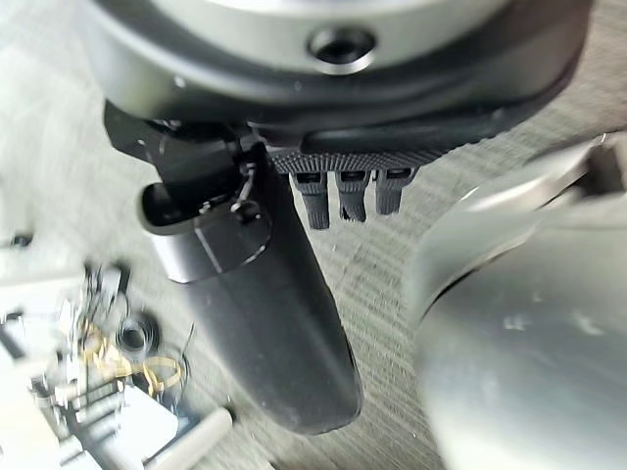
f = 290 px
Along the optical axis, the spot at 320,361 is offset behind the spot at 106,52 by 3.6 cm.
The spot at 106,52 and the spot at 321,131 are 4.0 cm apart.
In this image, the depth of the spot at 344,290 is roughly 71.0 cm.
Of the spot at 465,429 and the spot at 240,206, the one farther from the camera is the spot at 465,429.
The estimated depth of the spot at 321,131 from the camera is 6.2 cm.
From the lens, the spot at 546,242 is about 15.4 cm away.
